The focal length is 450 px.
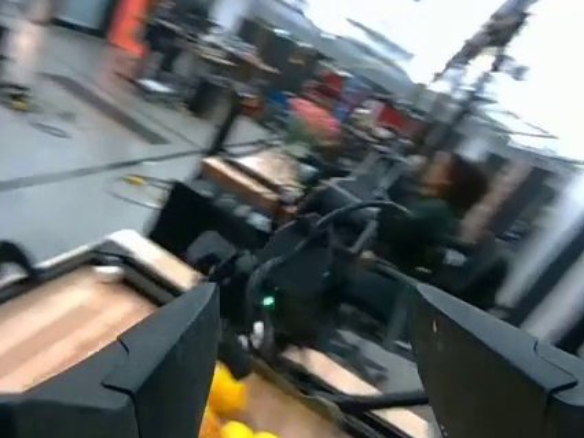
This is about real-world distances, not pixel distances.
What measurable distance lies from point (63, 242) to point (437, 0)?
165.79 inches

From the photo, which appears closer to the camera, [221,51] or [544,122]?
[544,122]

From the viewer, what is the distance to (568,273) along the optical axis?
371.0 cm

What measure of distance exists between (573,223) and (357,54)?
278.2cm

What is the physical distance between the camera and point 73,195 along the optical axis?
2.77 m

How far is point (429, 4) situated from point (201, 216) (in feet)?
13.17

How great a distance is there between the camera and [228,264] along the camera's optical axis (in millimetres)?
447

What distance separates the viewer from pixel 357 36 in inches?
195.66

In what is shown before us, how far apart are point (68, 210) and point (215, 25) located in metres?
3.56

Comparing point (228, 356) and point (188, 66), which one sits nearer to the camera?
point (228, 356)

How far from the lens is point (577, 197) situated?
14.684ft

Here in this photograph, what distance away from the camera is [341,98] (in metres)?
3.90

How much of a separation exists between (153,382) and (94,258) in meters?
0.81

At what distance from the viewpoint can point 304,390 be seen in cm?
76.9

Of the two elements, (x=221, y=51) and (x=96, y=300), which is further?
(x=221, y=51)

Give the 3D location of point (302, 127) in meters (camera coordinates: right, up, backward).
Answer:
(0.057, 0.498, -2.429)

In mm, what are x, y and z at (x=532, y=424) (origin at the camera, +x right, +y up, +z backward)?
(34, -29, -63)

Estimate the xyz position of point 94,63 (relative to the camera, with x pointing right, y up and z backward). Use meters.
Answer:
(-2.556, 2.003, -5.676)

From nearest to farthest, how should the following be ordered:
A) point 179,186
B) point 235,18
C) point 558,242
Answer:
point 179,186 → point 558,242 → point 235,18

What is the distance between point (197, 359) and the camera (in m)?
0.08

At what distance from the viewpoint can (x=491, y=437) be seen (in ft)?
0.24

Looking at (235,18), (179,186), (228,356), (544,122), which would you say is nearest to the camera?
(228,356)

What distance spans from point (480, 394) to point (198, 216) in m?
1.78
